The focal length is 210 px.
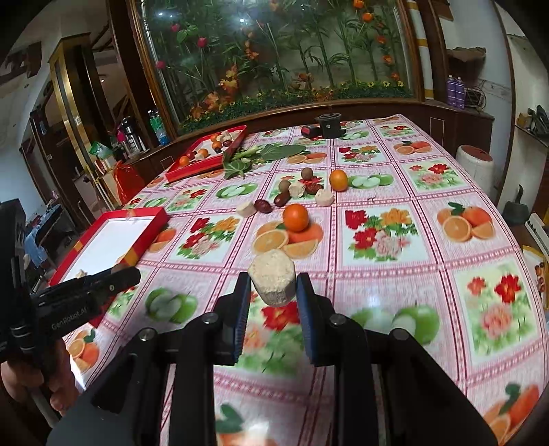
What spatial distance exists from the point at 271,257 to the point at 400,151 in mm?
399

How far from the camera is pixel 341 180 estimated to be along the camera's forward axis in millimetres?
298

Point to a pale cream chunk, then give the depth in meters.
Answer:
(272, 281), 0.109 meters

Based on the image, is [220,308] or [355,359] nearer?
[355,359]

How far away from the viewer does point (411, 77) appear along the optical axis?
0.870 metres

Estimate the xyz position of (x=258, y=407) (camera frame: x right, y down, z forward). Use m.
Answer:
(-0.010, 0.141, 0.119)

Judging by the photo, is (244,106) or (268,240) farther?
(244,106)

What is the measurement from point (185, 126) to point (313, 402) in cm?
171.7

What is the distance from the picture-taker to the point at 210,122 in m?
1.331

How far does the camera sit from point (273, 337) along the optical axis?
0.555ft

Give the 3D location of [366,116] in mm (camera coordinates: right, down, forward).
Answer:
(583, -676, 1076)

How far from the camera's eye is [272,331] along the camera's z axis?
174mm

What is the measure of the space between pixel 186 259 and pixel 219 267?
2.40 inches

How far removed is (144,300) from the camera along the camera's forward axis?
234 millimetres

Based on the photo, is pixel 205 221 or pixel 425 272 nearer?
pixel 425 272

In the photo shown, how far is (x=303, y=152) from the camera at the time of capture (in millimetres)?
472

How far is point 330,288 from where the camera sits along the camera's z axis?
7.63 inches

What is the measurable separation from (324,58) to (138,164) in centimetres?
154.5
